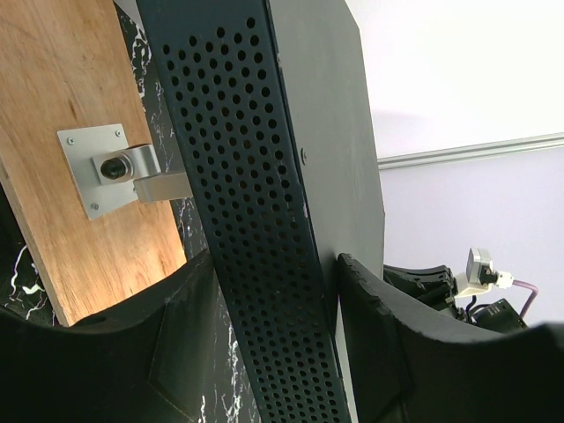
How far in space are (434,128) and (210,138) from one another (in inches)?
36.45

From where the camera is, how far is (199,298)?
0.363 feet

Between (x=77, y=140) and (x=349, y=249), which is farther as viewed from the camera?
(x=77, y=140)

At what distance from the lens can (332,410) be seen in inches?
5.78

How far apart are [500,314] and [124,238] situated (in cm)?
52.4

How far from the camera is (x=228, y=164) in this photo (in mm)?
119

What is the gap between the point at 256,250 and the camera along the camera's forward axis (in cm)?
12.8

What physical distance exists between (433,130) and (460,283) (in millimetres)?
553

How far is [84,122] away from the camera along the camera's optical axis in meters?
0.391

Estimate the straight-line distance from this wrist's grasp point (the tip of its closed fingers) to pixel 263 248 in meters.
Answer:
0.023

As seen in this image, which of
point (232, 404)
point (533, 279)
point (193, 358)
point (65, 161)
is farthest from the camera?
point (533, 279)

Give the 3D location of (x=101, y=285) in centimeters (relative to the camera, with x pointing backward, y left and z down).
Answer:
(-39.1, 20.8, 8.1)

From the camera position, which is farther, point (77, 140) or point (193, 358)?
point (77, 140)

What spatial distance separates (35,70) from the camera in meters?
0.340

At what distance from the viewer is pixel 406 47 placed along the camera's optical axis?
81.6 centimetres

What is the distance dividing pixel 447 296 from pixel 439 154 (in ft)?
1.950

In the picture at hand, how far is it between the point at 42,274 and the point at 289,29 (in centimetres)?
34.3

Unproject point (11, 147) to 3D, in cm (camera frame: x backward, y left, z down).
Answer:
(-31.1, 24.9, -6.1)

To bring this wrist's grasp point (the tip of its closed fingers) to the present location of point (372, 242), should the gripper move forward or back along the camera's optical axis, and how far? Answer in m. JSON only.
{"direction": "forward", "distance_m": 0.157}

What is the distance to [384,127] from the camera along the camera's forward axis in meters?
0.943

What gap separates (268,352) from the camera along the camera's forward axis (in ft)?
0.473

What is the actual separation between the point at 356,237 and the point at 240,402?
2.081 ft

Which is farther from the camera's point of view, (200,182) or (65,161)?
(65,161)

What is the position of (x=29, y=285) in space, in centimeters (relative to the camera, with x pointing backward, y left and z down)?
(-32.5, 24.3, 6.7)

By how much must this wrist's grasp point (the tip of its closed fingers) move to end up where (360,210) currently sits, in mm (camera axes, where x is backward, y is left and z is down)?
(-102, -59, -23)

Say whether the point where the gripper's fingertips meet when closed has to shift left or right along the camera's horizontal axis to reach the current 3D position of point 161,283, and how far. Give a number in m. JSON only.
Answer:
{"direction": "left", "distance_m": 0.034}

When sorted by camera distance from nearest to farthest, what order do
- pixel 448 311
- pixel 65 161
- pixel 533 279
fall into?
1. pixel 65 161
2. pixel 448 311
3. pixel 533 279
